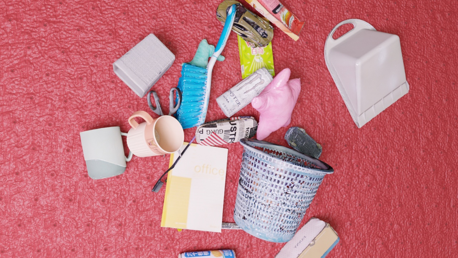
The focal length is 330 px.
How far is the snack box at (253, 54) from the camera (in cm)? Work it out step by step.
Edges: (242, 38), (242, 78)
True span ≈ 10.5 cm
Span in pixels = 78 - 38 = 40 px
Distance from the camera = focal length × true span / span in pixels = 330 × 10.5 / 40 = 86.6 cm
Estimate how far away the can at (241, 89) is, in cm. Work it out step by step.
Edges: (221, 109), (271, 74)
True span ≈ 15.2 cm
Span in pixels = √((271 - 221)² + (109 - 74)²) = 61 px
Distance from the camera = focal length × true span / span in pixels = 330 × 15.2 / 61 = 82.2 cm
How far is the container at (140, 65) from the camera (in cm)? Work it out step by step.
Edges: (124, 83), (163, 44)
True span ≈ 12.7 cm
Span in pixels = √((163 - 124)² + (83 - 44)²) = 55 px
Distance from the camera = focal length × true span / span in pixels = 330 × 12.7 / 55 = 76.2 cm
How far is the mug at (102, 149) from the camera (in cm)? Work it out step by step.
Edges: (101, 128), (111, 177)
True span ≈ 11.2 cm
Span in pixels = √((111 - 101)² + (177 - 128)²) = 50 px
Distance from the camera = focal length × true span / span in pixels = 330 × 11.2 / 50 = 73.9 cm
